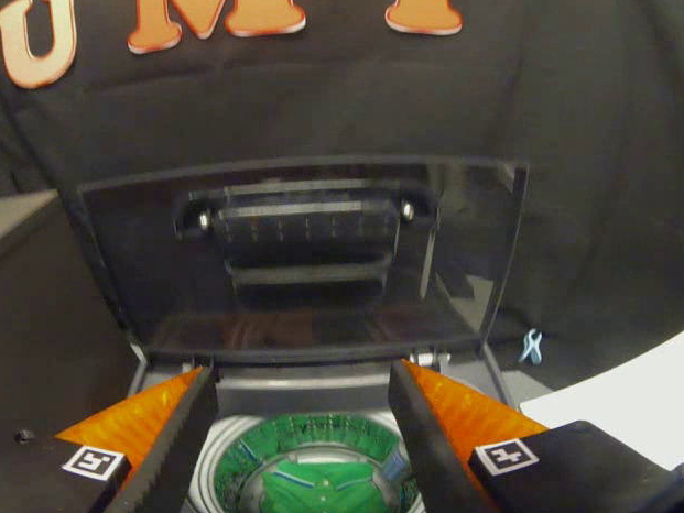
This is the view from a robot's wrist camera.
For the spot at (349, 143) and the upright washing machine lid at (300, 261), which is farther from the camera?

The spot at (349, 143), it's more distant.

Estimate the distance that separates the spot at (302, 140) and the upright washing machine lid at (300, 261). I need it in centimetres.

49.0 centimetres or so.

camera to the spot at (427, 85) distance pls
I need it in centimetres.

That's 63.2 centimetres.

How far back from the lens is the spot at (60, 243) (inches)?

Depth: 9.8 inches.

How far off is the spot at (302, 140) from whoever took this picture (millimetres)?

Roughly 694 millimetres.

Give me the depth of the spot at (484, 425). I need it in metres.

Roughly 0.099 metres.

